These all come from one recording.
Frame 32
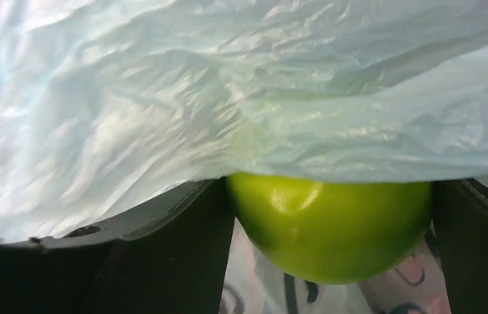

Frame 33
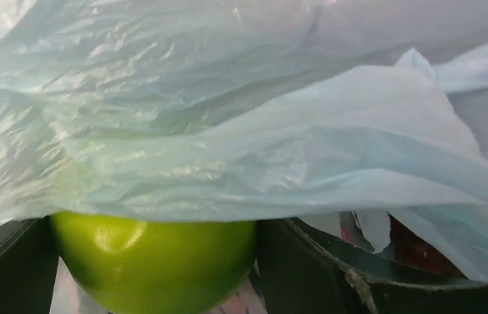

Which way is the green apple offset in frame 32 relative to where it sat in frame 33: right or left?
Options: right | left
right
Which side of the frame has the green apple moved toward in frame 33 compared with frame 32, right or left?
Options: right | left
left
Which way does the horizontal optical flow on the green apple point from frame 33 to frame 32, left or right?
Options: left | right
right
